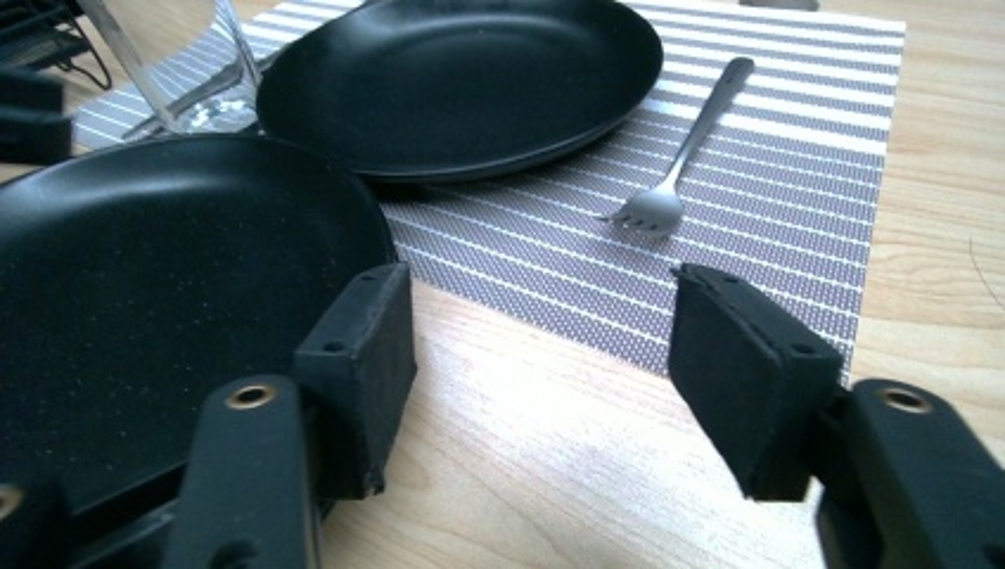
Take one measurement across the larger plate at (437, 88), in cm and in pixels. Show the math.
True size ≈ 19.7 cm
Edges: (259, 91), (648, 91)
Apparent size = 648 − 259 = 389 px
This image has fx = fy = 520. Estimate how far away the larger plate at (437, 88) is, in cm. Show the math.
Distance = focal length × true size / apparent size = 520 × 19.7 / 389 = 26.3 cm
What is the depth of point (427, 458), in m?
0.156
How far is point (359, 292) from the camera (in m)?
0.095
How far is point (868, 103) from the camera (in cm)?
25.8
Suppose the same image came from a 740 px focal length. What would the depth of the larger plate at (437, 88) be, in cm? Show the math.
Distance = focal length × true size / apparent size = 740 × 19.7 / 389 = 37.5 cm
